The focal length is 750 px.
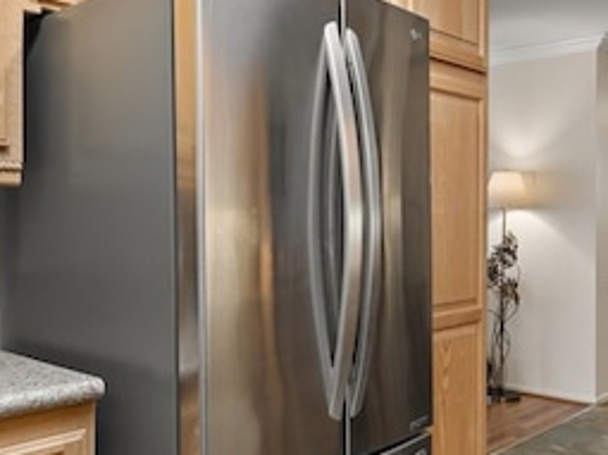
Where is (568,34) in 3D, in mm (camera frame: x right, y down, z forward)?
(1797, -1317, 5180)

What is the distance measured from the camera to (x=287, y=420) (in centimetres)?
152

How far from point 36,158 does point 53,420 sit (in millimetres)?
659

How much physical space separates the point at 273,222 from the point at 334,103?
0.97 feet

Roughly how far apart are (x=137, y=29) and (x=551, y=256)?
177 inches

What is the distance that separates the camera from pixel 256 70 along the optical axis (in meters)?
1.46

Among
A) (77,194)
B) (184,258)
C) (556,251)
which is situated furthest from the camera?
(556,251)

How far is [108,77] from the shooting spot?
62.4 inches

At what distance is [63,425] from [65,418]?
14mm

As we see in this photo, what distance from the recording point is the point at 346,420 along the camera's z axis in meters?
1.65

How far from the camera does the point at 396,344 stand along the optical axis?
1.79 m

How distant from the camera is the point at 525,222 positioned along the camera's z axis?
18.4ft

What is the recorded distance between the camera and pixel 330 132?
158cm

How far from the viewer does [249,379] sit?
4.79ft

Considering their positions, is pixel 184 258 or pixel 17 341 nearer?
pixel 184 258

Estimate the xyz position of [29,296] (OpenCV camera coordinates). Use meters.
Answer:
(-0.69, 0.17, 1.84)

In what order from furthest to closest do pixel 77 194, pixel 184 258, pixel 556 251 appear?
1. pixel 556 251
2. pixel 77 194
3. pixel 184 258

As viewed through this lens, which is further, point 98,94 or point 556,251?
point 556,251

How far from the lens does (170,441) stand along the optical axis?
4.77 ft

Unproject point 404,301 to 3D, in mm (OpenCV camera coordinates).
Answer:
(239, 178, 1817)

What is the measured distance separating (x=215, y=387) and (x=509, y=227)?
4.61m

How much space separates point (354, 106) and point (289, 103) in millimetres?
176

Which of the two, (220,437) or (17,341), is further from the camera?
(17,341)
